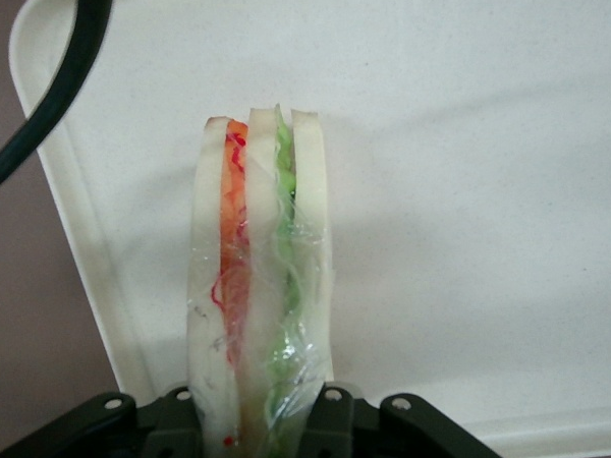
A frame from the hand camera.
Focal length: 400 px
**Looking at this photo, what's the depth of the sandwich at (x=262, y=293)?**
4.3 inches.

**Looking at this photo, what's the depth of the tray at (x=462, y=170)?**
7.2 inches.

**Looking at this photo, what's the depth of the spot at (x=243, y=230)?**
4.6 inches.

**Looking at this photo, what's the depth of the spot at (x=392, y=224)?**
7.5 inches.

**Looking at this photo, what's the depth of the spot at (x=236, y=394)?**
4.0 inches.

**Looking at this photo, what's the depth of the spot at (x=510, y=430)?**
8.2 inches.

